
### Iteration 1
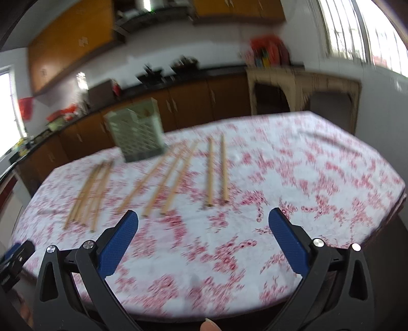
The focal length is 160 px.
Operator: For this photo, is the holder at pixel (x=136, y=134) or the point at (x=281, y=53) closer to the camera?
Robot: The holder at pixel (x=136, y=134).
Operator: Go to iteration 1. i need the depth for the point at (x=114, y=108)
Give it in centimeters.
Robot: 132 centimeters.

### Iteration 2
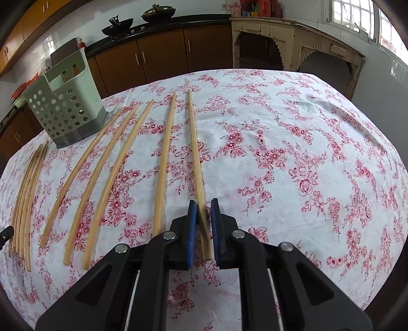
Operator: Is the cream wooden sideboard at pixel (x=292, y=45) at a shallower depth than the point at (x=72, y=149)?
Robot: No.
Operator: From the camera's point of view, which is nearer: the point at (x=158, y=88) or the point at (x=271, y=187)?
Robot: The point at (x=271, y=187).
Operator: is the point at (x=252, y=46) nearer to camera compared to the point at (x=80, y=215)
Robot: No.
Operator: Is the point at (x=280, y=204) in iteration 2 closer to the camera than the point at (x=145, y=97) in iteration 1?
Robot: Yes.
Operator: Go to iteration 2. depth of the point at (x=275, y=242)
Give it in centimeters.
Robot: 10 centimeters.
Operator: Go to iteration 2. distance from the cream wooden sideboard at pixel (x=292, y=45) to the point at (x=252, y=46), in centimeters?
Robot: 81 centimeters.
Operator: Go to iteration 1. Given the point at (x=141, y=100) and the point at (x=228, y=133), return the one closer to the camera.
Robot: The point at (x=228, y=133).
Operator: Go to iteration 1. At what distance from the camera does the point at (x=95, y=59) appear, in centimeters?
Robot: 137 centimeters.
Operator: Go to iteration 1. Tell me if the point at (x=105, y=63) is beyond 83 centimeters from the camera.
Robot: Yes.
